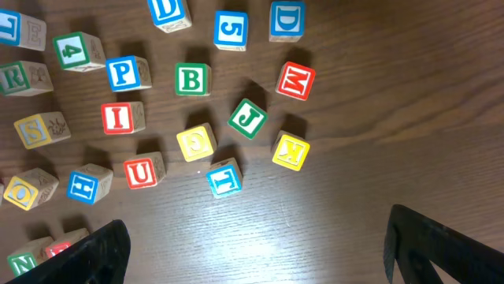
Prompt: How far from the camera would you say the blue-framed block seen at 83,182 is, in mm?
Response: About 267 millimeters.

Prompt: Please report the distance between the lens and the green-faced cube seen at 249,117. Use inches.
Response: About 9.9 inches.

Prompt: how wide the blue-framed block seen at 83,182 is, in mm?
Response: About 31 millimeters.

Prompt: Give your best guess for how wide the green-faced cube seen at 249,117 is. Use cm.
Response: About 2.9 centimeters.

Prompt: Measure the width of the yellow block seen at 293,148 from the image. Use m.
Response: About 0.030 meters.

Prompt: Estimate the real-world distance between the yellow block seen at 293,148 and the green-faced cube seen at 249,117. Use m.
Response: About 0.054 meters.

